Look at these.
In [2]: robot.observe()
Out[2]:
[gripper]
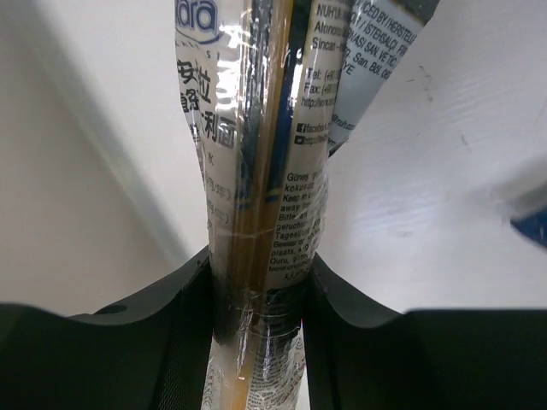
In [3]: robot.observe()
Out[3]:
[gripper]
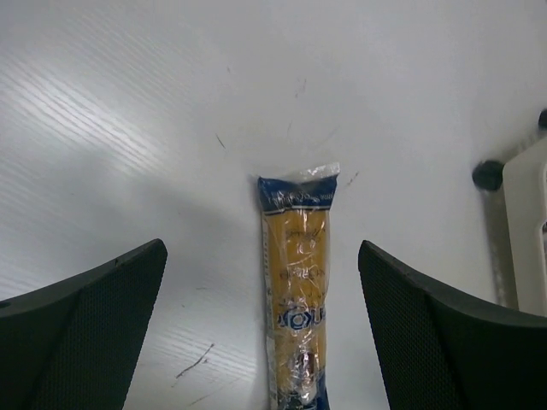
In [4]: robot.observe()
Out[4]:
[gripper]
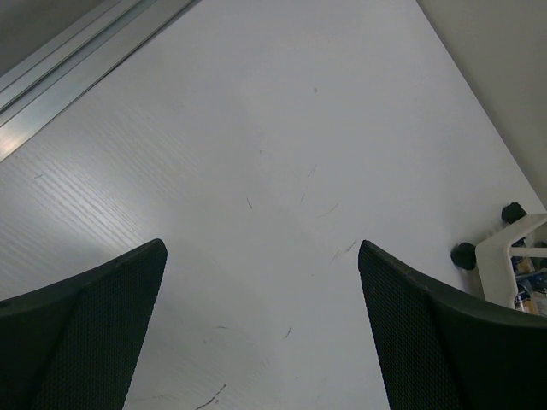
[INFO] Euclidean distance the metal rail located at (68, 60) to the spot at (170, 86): 9 cm.
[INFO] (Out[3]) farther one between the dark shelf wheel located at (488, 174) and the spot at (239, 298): The dark shelf wheel located at (488, 174).
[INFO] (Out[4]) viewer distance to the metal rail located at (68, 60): 29 cm.
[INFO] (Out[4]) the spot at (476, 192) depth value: 57 cm.
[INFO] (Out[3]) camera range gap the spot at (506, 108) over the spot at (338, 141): 12 cm.
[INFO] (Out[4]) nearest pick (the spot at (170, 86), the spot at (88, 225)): The spot at (88, 225).
